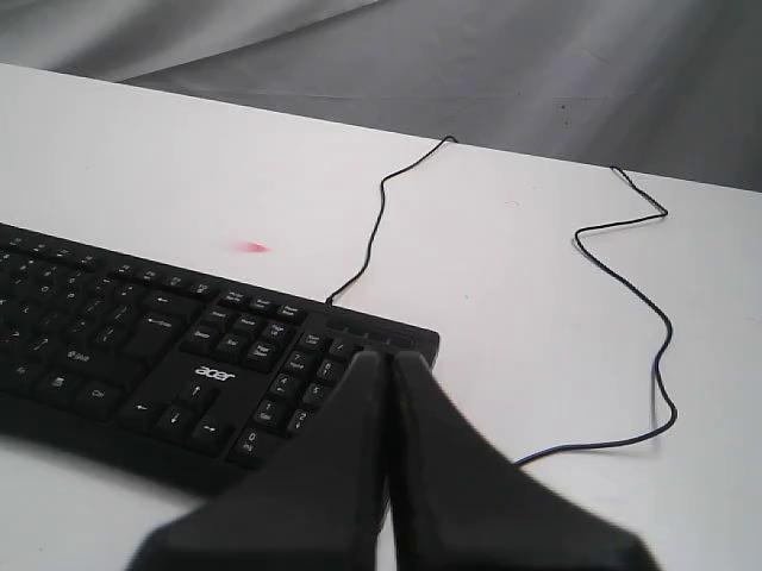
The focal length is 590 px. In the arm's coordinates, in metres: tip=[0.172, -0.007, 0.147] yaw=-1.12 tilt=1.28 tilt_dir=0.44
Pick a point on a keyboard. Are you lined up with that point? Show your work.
Keyboard: at (173, 375)
Spot straight below the gripper: below the image
Error right in the image ≈ -0.102 m
Error up in the image ≈ 0.140 m
Image right, in the arm's axes = (cos(yaw), sin(yaw)) = (cos(-1.12), sin(-1.12)) = (0.436, -0.900)
Image up, in the arm's axes = (-sin(yaw), cos(yaw)) = (0.900, 0.436)
Move = error right × image right + error up × image up = -0.102 × (0.436, -0.900) + 0.140 × (0.900, 0.436) = (0.082, 0.153) m
Target = tip + move = (0.172, -0.007) + (0.082, 0.153) = (0.254, 0.146) m
Length of the move = √(0.082² + 0.153²) = 0.174 m
Lined up (within 0.02 m)? 0.174 ≥ 0.02, so no
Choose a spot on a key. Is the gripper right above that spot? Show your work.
Key: at (97, 403)
Spot straight below the gripper: below the image
Error right in the image ≈ -0.133 m
Error up in the image ≈ 0.119 m
Image right, in the arm's axes = (cos(yaw), sin(yaw)) = (cos(-1.12), sin(-1.12)) = (0.436, -0.900)
Image up, in the arm's axes = (-sin(yaw), cos(yaw)) = (0.900, 0.436)
Move = error right × image right + error up × image up = -0.133 × (0.436, -0.900) + 0.119 × (0.900, 0.436) = (0.049, 0.172) m
Target = tip + move = (0.172, -0.007) + (0.049, 0.172) = (0.221, 0.165) m
Length of the move = √(0.049² + 0.172²) = 0.179 m
Lined up (within 0.02 m)? 0.179 ≥ 0.02, so no
